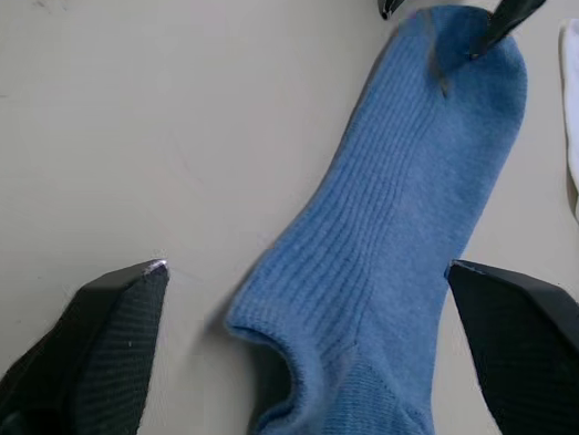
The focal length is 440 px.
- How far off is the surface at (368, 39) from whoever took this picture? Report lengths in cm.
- around 18.3 cm
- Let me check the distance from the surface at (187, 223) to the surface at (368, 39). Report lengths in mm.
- around 119 mm
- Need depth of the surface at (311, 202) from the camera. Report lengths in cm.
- around 14.3 cm
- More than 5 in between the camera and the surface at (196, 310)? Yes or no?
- no
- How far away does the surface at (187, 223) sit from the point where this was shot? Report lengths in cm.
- around 11.3 cm
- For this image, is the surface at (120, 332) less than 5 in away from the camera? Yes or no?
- yes
